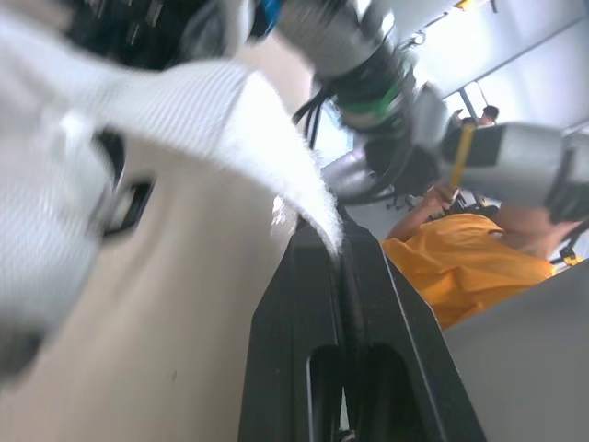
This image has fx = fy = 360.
How far is the surface at [307, 40] from where the picture was taken? Answer in a sentence. From where the picture was taken, the surface at [307, 40] is about 22.5 cm away.
How far is the strap near [230, 119] from where the picture was taken? Answer in a sentence. From where the picture was taken, the strap near [230, 119] is about 6.3 cm away.
How far is the surface at [202, 245] from where the picture was taken? Answer in a sentence. From where the picture was taken, the surface at [202, 245] is about 21.3 cm away.
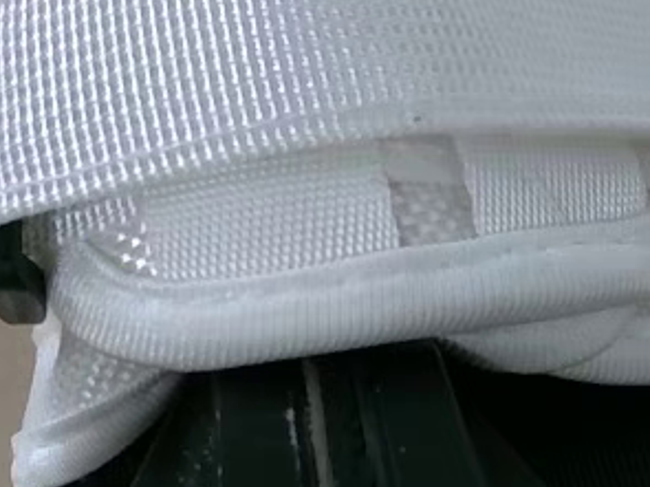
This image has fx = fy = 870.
How far is the surface at [503, 344] from where the picture was taken? Answer in a sentence. From where the picture was taken, the surface at [503, 344] is about 7.8 cm away.
How far is the surface at [540, 172] from where the picture was taken? Answer in a sentence. From where the picture was taken, the surface at [540, 172] is about 7.4 cm away.
How far is the surface at [362, 331] from where the picture was taken? Answer in a sentence. From where the picture was taken, the surface at [362, 331] is about 6.7 cm away.
